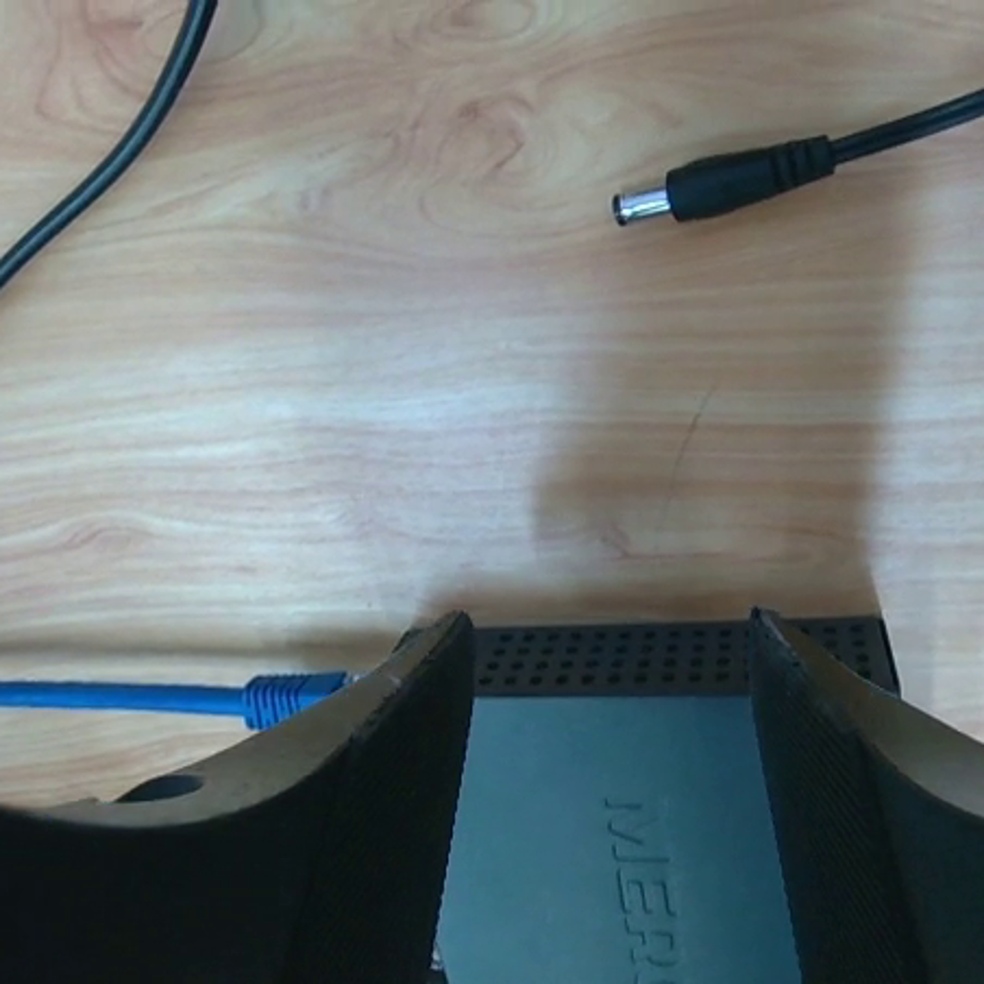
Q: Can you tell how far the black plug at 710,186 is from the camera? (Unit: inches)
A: Approximately 5.0 inches
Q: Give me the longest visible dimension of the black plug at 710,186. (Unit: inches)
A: Approximately 1.4 inches
